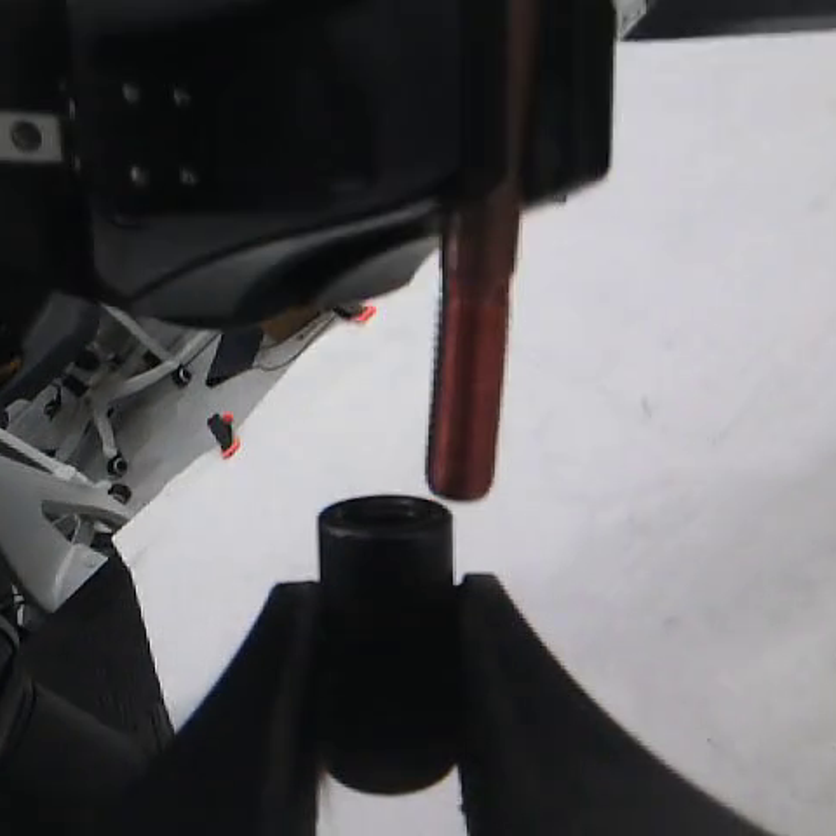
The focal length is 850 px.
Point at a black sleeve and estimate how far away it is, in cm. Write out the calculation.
Location: (387, 629)
Edges: (382, 497), (391, 795)
Apparent span = sqrt((391 - 382)^2 + (795 - 497)^2) = 298 px
Real span ≈ 3.6 cm
Depth = focal length * real span / apparent span = 850 * 3.6 / 298 = 10.3 cm
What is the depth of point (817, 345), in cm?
38.7
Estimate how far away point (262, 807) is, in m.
0.074
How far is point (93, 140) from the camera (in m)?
0.133
